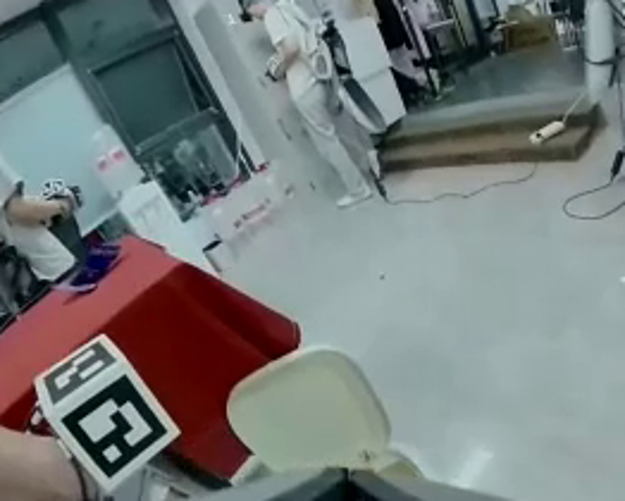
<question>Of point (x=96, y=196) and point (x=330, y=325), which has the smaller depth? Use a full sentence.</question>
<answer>Of the two, point (x=96, y=196) and point (x=330, y=325), the one nearest the camera is point (x=330, y=325).</answer>
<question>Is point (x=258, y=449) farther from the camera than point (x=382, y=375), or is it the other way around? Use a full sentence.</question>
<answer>Comparing point (x=382, y=375) and point (x=258, y=449), the more distant object is point (x=382, y=375).</answer>
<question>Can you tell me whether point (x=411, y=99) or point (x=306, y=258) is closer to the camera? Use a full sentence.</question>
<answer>Of point (x=411, y=99) and point (x=306, y=258), nearest the camera position is point (x=306, y=258).</answer>
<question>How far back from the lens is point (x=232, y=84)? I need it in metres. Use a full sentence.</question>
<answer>As far as I can tell, point (x=232, y=84) is 2.91m from the camera.</answer>
